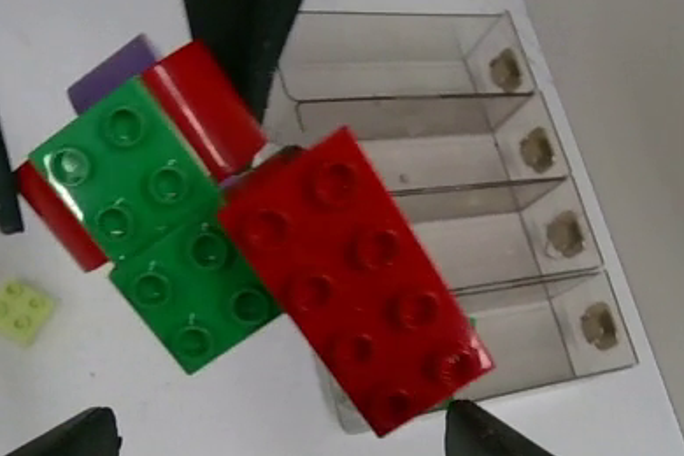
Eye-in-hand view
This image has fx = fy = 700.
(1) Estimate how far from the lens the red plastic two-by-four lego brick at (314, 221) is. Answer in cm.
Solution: roughly 14.1 cm
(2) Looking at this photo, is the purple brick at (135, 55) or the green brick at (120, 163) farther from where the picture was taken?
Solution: the purple brick
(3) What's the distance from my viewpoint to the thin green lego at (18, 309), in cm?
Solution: roughly 42.5 cm
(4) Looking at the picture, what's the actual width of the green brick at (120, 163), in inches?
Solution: roughly 1.2 in
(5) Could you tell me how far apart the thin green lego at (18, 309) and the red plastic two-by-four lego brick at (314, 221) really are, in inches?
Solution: roughly 13.2 in
